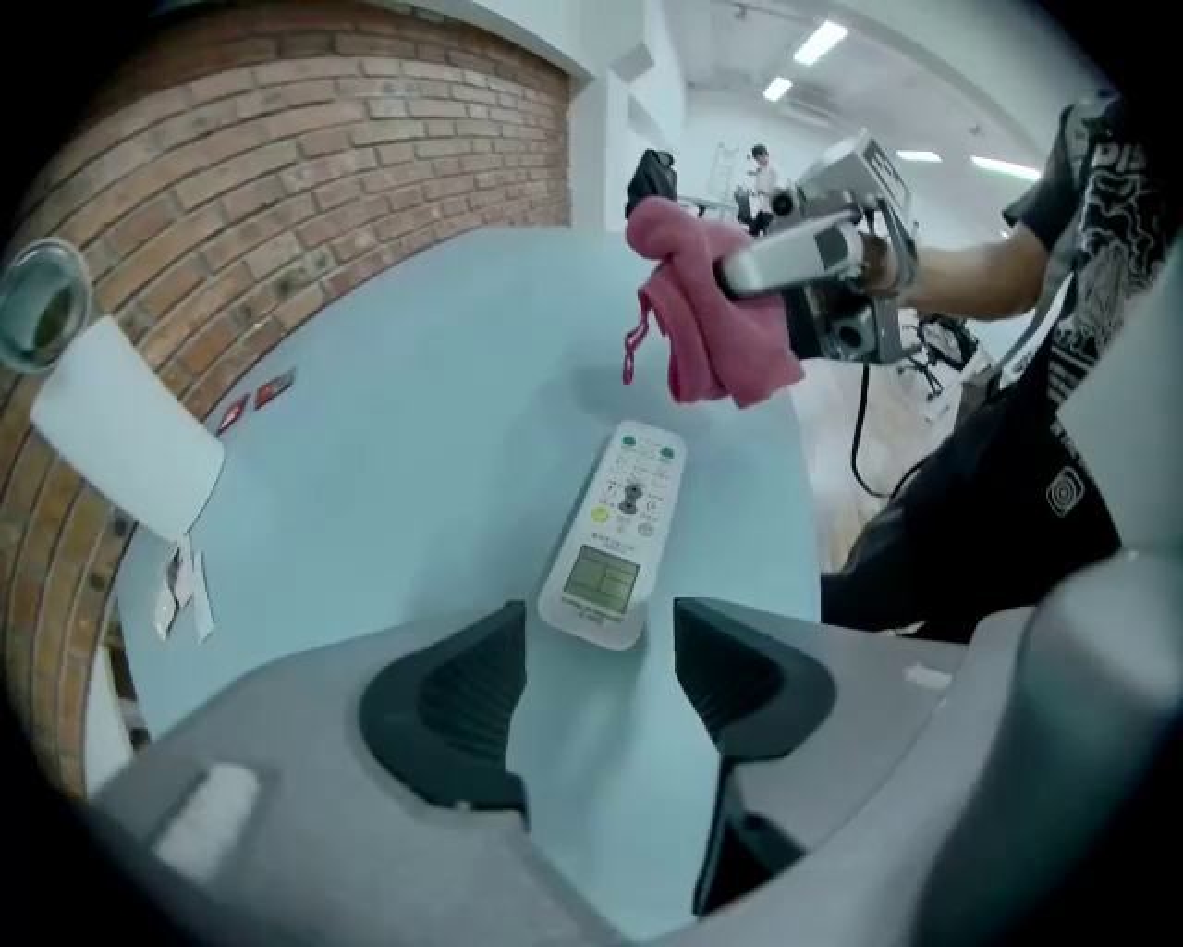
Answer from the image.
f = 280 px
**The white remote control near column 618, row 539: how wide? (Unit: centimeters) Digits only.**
4.8

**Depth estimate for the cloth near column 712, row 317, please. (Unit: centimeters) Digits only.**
11.8

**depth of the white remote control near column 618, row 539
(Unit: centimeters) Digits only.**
13.8

